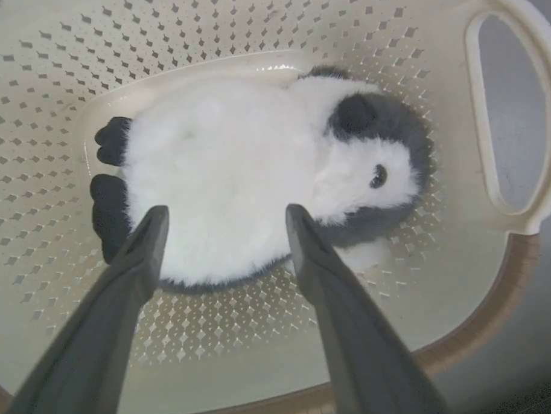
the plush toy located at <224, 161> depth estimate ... 6.6 inches.
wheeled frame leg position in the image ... Not in frame.
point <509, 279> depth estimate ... 6.5 inches.
